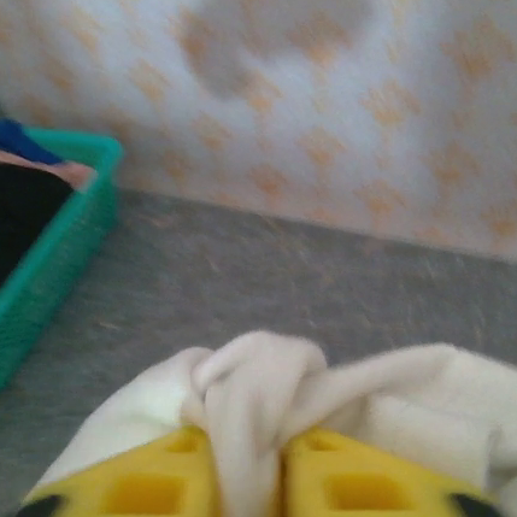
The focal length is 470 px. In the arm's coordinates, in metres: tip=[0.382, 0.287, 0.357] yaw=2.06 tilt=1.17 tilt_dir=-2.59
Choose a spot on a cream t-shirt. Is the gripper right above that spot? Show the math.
Cream t-shirt: at (262, 401)
Where the gripper would land: (256, 442)
Error right in the image ≈ 0.002 m
Error up in the image ≈ 0.002 m
Image right, in the arm's axes = (cos(yaw), sin(yaw)) = (cos(2.06), sin(2.06)) = (-0.470, 0.883)
Image up, in the arm's axes = (-sin(yaw), cos(yaw)) = (-0.883, -0.470)
Move = error right × image right + error up × image up = 0.002 × (-0.470, 0.883) + 0.002 × (-0.883, -0.470) = (-0.003, 0.001) m
Target = tip + move = (0.382, 0.287) + (-0.003, 0.001) = (0.379, 0.288) m
Distance to move = √((-0.003)² + 0.001²) = 0.003 m
Lined up (within 0.02 m)? 0.003 < 0.02, so yes
